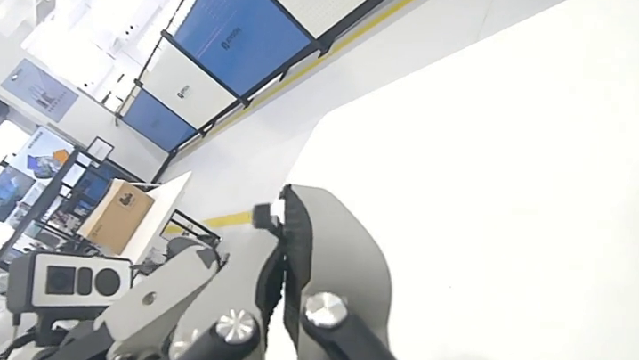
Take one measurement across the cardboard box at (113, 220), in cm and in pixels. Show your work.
True span ≈ 29.5 cm
Edge pixels: (97, 244), (136, 188)
Span in pixels = √((136 − 97)² + (244 − 188)²) = 68 px
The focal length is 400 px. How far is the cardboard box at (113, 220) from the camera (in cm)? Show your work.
Depth = focal length × true span / span in pixels = 400 × 29.5 / 68 = 173.5 cm
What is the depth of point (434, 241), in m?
0.343
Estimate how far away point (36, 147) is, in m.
3.982
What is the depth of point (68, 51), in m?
4.862
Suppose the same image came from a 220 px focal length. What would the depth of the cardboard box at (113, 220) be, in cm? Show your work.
Depth = focal length × true span / span in pixels = 220 × 29.5 / 68 = 95.4 cm
